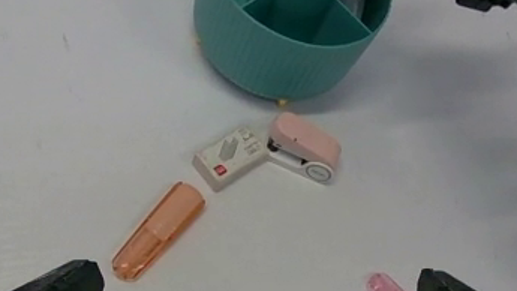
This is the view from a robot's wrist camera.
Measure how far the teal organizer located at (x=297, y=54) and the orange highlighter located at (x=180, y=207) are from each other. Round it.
14cm
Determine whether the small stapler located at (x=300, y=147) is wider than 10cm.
no
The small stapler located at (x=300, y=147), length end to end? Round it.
6cm
